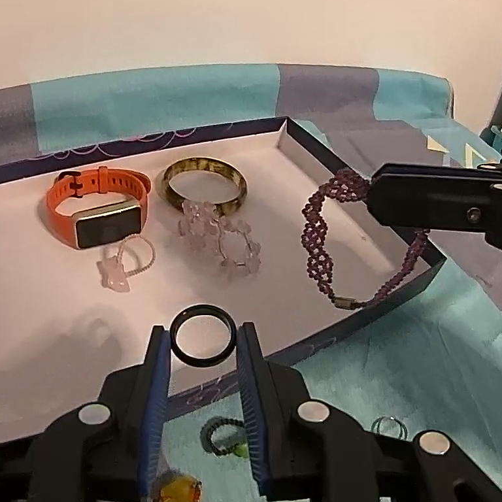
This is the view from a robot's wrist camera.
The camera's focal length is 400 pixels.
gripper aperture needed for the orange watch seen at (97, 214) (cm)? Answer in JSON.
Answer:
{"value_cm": 6.4}
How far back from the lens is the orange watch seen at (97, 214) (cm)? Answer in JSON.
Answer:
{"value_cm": 22.5}
